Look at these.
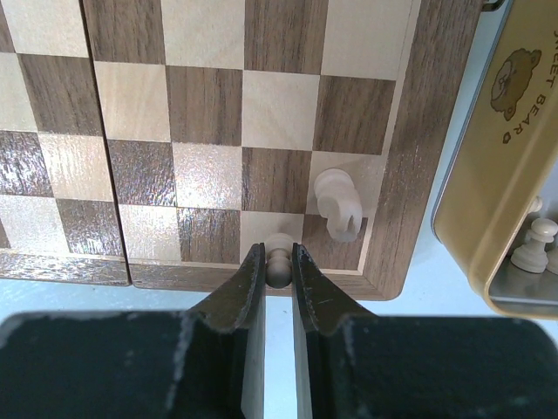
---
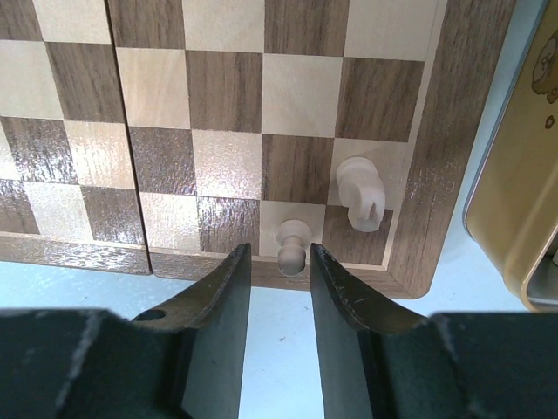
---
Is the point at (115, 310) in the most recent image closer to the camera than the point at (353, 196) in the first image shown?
No
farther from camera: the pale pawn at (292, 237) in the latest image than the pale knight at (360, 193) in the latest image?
Yes
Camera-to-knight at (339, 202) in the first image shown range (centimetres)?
Approximately 12.2 centimeters
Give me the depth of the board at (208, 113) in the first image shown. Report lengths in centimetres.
Approximately 13.8 centimeters
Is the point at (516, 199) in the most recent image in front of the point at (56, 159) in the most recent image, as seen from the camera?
Yes
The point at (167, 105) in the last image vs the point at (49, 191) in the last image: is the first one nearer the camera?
Yes
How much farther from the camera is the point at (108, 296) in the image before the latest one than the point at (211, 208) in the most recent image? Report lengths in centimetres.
5.9 centimeters
